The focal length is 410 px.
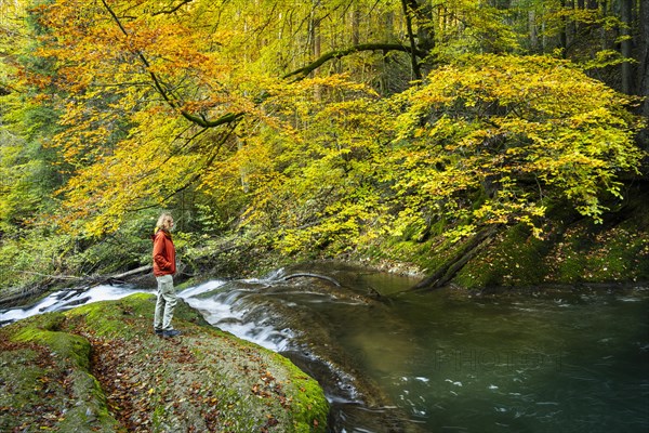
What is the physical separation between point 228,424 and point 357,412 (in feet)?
5.81

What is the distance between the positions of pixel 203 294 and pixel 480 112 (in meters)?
8.58

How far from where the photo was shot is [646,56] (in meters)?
9.95

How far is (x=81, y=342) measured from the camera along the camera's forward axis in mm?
5578

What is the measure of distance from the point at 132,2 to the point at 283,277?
25.2ft

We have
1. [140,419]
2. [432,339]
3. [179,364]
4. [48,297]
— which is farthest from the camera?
[48,297]

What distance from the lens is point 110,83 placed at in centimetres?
693

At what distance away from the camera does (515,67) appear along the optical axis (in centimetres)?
716

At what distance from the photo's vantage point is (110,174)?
297 inches

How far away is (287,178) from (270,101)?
7.12ft

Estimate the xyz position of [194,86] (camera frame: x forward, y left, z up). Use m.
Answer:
(7.86, 2.53, 2.53)

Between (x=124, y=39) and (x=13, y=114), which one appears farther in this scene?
(x=13, y=114)

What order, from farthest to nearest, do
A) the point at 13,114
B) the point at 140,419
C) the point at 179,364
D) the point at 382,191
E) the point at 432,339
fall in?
the point at 13,114, the point at 382,191, the point at 432,339, the point at 179,364, the point at 140,419

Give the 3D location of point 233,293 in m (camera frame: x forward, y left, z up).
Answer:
(10.91, 2.46, -2.08)

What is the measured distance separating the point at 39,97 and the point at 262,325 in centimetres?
549

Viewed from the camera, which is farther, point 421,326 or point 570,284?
point 570,284

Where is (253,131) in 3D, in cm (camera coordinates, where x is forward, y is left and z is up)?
(897, 157, 188)

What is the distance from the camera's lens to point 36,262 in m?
14.7

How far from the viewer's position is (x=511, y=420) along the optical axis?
486 centimetres

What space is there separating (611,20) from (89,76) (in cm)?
1297

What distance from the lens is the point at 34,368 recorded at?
4496 mm

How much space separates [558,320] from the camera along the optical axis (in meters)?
7.73

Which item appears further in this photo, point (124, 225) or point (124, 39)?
point (124, 225)
